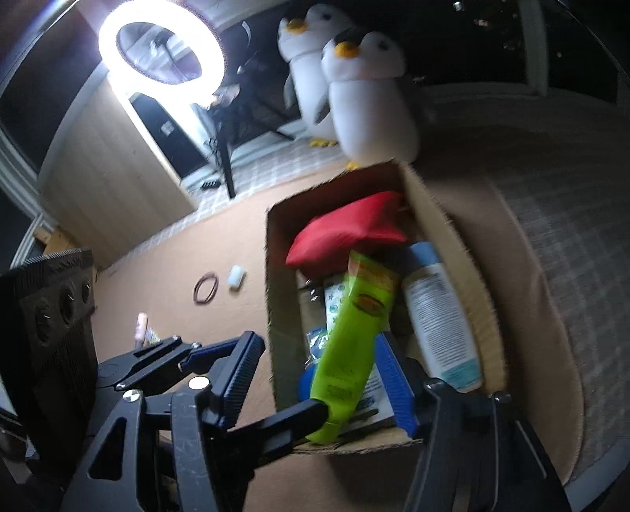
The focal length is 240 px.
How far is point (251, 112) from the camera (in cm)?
47.4
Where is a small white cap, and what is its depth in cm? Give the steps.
Position in the image: (237, 272)
Edge pixels: (231, 289), (240, 266)
Size in the image = √((240 - 231)² + (289 - 266)²) = 25 px
Physical size ≈ 3.4 cm
Depth = focal length · physical size / size in the image = 240 · 3.4 / 25 = 32.6 cm
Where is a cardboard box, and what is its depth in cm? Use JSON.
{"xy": [289, 216], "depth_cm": 28.7}
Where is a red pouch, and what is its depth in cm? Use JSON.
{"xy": [364, 226], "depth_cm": 20.3}
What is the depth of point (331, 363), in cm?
16.8
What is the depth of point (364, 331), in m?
0.176
